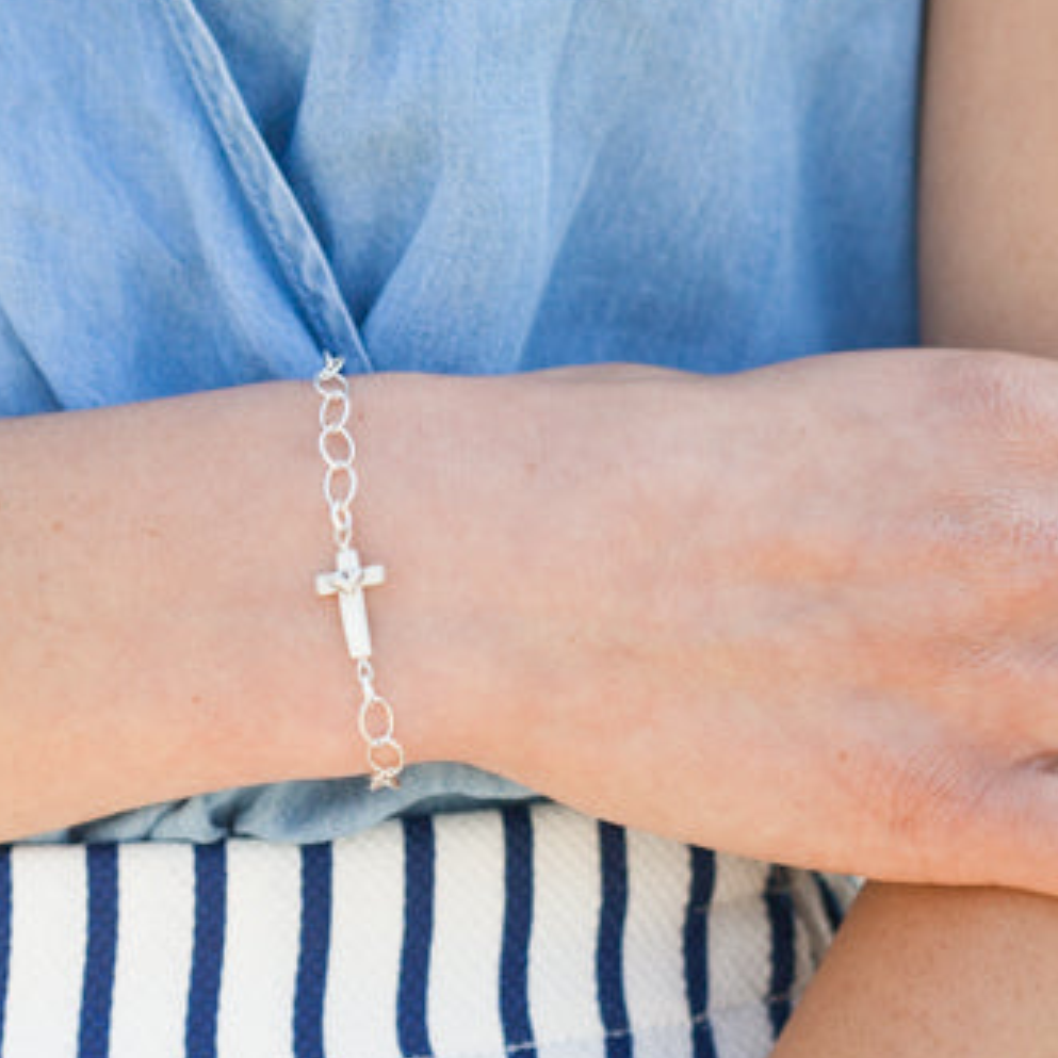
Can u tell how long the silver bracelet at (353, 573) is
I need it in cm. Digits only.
6.0

